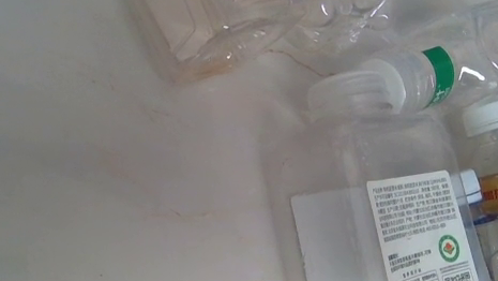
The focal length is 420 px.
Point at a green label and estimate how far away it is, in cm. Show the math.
Pixel: (443, 67)
Endpoints: (437, 47), (443, 100)
Apparent span = sqrt((443 - 437)**2 + (100 - 47)**2) = 53 px
Actual span ~ 2.9 cm
Depth = focal length * actual span / apparent span = 420 * 2.9 / 53 = 23.0 cm
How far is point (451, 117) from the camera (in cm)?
28.8
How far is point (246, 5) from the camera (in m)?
0.164
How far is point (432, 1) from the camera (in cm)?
32.8
